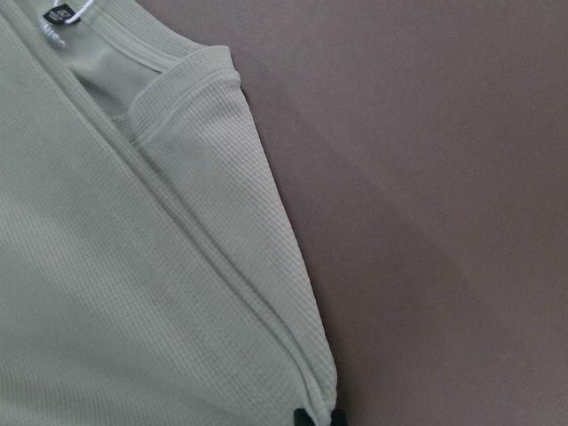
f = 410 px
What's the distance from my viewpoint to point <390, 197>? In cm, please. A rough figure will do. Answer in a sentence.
Point <390, 197> sits about 20cm away.
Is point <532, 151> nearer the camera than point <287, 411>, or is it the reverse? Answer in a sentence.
I'd say point <287, 411>.
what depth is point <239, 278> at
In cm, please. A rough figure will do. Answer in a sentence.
I'd estimate 19cm.
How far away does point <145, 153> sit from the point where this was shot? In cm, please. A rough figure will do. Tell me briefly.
Depth: 21cm.
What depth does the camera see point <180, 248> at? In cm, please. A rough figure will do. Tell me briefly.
Looks like 19cm.
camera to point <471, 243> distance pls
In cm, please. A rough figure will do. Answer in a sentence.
It's about 19cm away.
